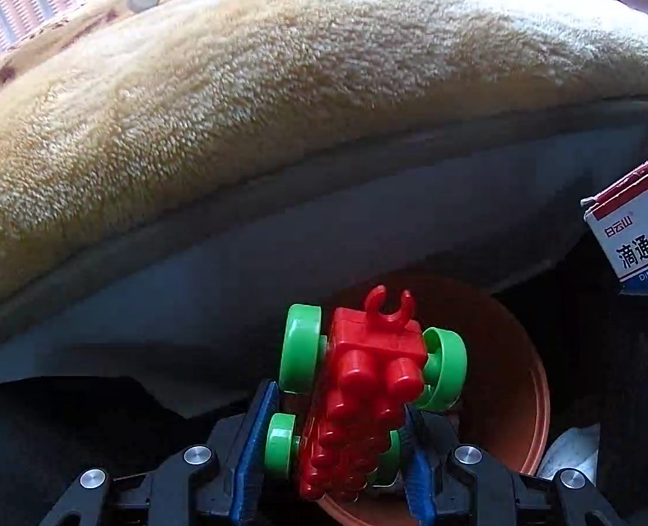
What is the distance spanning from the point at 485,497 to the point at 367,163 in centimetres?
14.4

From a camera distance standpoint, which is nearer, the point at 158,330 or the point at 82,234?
the point at 82,234

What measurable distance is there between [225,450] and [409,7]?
0.589ft

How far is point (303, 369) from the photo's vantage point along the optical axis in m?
0.071

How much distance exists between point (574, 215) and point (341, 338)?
449mm

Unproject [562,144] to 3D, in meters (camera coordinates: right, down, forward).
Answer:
(0.202, -0.108, 0.246)

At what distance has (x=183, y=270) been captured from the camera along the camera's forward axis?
0.212m

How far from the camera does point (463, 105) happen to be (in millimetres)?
144

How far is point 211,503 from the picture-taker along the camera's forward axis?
0.061m

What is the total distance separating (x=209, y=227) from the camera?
0.526 ft

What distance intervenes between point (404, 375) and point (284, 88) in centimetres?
10.8

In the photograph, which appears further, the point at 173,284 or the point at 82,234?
the point at 173,284

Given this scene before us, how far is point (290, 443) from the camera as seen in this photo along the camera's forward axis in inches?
3.54

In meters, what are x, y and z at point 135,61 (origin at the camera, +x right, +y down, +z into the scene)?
(-0.081, -0.089, 0.122)

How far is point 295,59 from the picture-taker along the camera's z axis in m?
0.120

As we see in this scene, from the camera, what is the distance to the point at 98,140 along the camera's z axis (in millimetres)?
111

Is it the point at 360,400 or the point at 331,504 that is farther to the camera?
the point at 331,504

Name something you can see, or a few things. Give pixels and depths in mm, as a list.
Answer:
- orange bin (513, 366): 298 mm
- red brick toy car (361, 396): 66 mm
